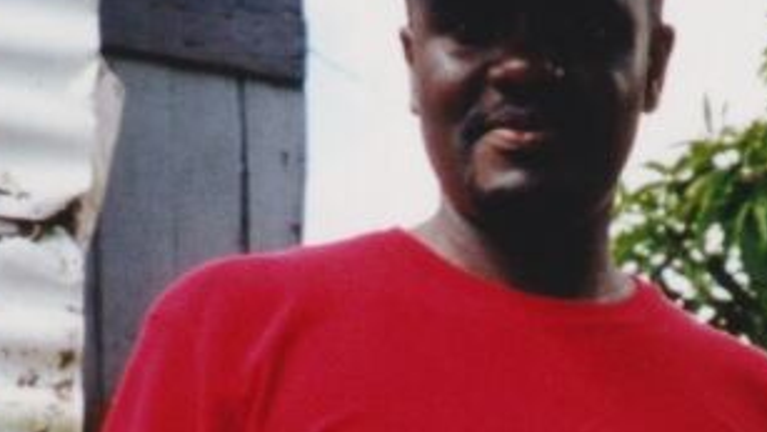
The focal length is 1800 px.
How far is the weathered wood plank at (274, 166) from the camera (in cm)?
331.1
